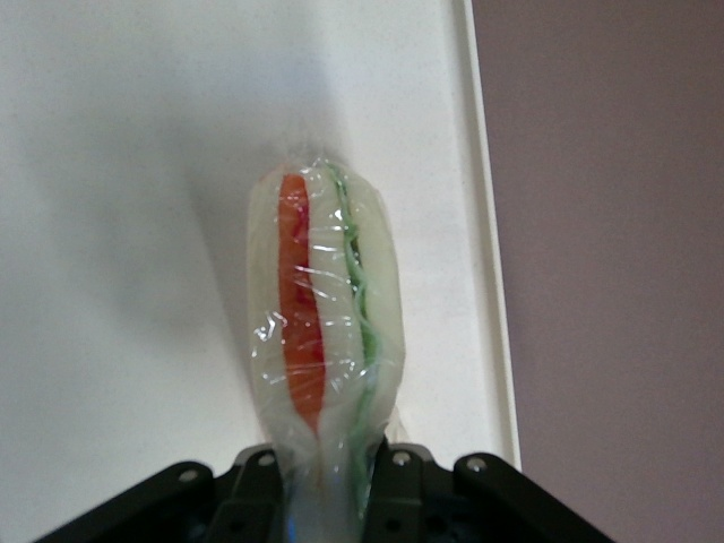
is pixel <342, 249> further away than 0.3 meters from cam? No
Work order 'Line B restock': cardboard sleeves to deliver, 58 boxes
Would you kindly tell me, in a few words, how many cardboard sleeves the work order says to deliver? 58 boxes
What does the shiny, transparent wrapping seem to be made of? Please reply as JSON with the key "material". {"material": "plastic"}
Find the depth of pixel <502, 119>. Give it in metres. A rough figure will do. 0.20
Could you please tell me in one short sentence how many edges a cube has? A cube has twelve edges.
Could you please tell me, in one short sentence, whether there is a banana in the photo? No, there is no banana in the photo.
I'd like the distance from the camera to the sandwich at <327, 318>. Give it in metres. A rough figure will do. 0.14
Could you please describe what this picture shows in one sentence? A plastic-wrapped sandwich with red and green fillings is held between two black gripper fingers over a white surface with a raised edge, with a plain mauve-brown area to the right.
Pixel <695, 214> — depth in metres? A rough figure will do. 0.22
